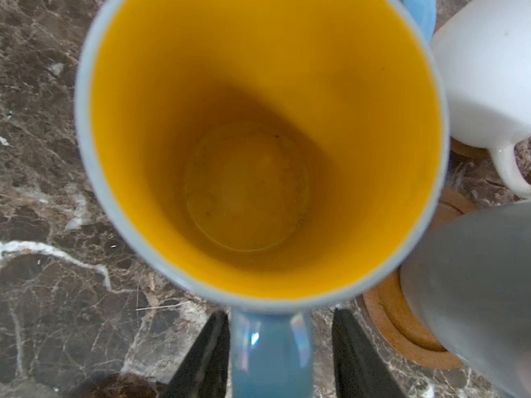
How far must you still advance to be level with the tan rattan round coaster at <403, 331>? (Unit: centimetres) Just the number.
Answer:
4.9
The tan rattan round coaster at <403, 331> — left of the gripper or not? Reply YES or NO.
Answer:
NO.
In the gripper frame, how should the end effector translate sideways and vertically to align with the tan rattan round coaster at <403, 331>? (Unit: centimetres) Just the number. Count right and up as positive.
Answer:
(7.9, -7.1)
